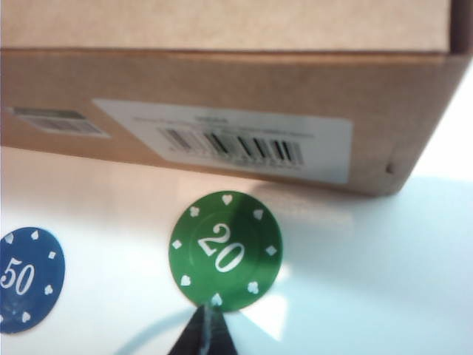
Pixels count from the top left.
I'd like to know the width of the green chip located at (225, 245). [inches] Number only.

1.5

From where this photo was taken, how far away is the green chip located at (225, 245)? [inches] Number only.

4.3

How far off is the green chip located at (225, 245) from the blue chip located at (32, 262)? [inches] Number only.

3.0

